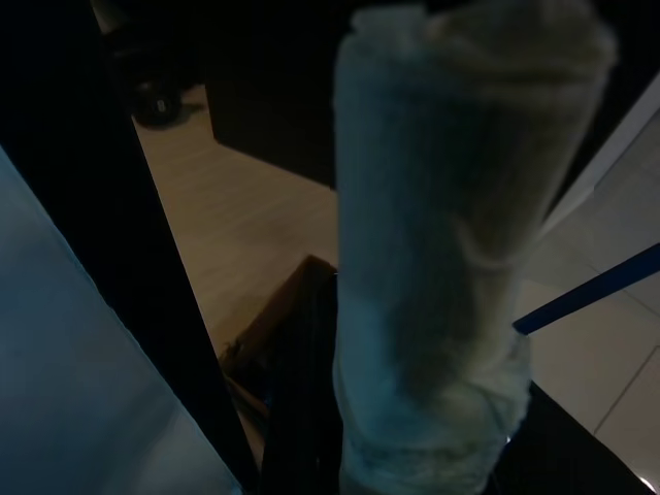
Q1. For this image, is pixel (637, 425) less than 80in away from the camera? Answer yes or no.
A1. yes

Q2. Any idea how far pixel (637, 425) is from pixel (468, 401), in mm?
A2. 1047mm

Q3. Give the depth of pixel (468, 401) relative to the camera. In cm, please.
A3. 8.0cm

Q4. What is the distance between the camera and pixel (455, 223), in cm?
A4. 10.7cm

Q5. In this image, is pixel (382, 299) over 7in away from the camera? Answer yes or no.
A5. no

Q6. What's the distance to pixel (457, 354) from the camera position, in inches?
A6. 3.2in

